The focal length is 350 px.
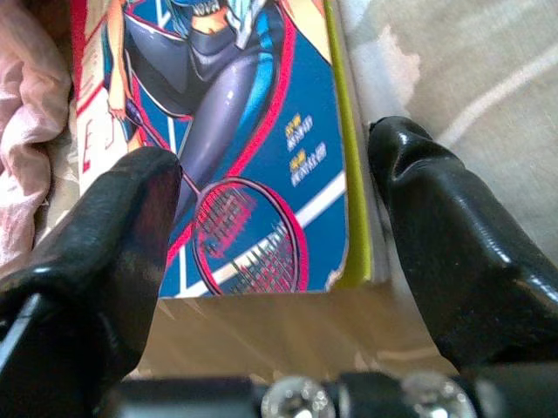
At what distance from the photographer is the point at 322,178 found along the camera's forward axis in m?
0.093

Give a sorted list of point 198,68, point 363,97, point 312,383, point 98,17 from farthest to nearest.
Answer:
point 98,17, point 198,68, point 363,97, point 312,383

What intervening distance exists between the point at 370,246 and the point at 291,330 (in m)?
0.058

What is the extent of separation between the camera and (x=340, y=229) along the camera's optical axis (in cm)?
8.8

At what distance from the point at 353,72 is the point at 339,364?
0.317ft

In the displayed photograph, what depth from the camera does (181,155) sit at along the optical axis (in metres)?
0.136

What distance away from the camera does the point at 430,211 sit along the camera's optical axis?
68 mm

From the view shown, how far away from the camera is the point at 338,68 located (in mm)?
96

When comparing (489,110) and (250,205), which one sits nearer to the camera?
(489,110)

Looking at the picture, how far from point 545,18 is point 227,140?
91 millimetres

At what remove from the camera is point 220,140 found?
0.124 metres

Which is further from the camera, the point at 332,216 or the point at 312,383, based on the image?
the point at 332,216

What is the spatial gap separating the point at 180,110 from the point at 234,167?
4.1 centimetres

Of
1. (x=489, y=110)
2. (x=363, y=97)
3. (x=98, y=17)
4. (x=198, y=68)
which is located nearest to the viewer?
(x=489, y=110)

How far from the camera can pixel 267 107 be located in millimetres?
110

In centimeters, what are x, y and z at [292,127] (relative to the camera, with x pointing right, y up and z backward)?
(0.5, 2.3, -10.3)

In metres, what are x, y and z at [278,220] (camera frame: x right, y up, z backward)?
(0.001, -0.005, -0.103)

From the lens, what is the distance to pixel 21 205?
0.823ft

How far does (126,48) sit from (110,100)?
0.087 feet

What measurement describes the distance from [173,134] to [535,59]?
0.119m

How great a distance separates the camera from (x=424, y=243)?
0.071 meters

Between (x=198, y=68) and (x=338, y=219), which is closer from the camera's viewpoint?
(x=338, y=219)

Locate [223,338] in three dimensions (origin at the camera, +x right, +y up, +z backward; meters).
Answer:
(-0.022, -0.057, -0.147)
